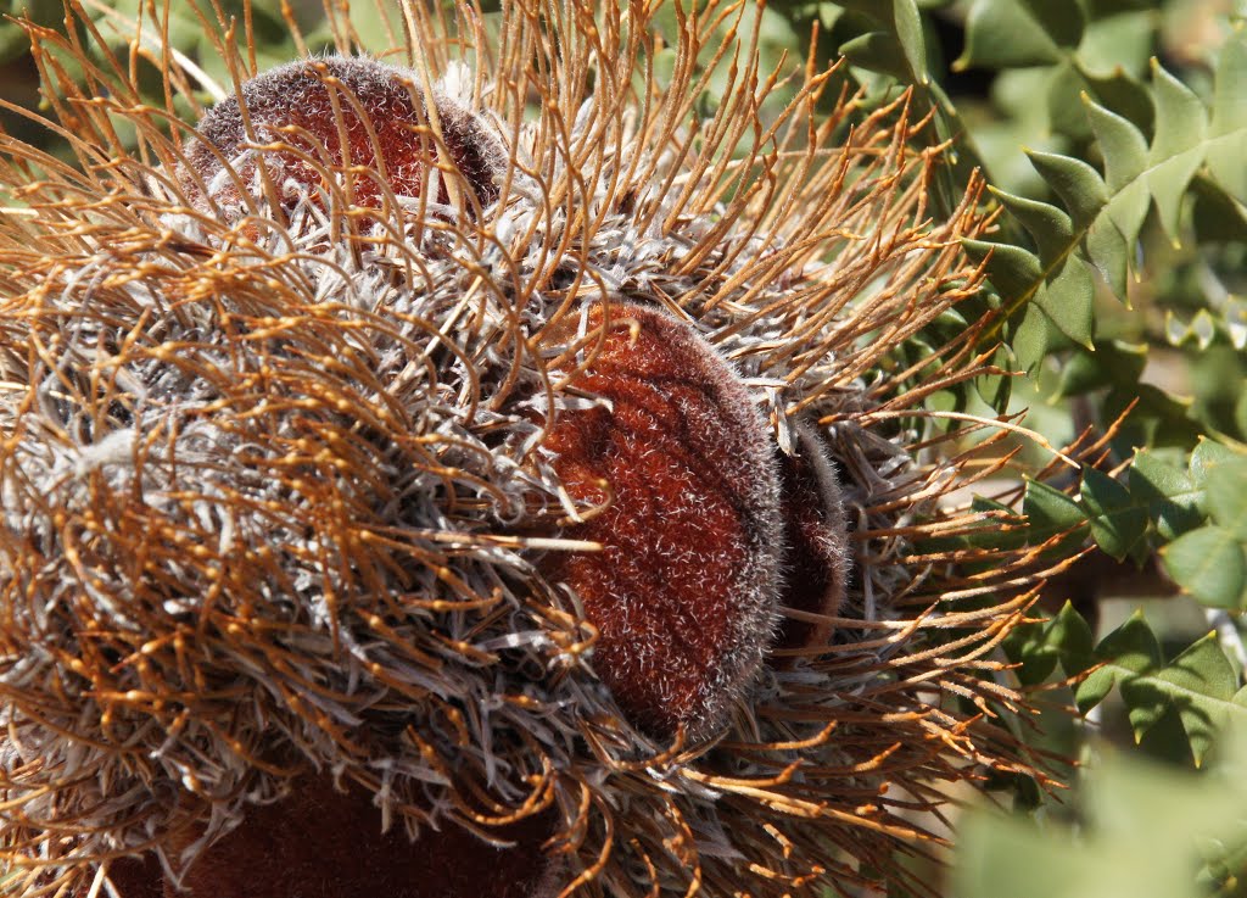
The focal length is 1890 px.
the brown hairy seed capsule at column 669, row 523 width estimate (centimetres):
1.9
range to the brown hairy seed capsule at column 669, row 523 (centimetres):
15.4
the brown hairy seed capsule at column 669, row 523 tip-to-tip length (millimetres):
35
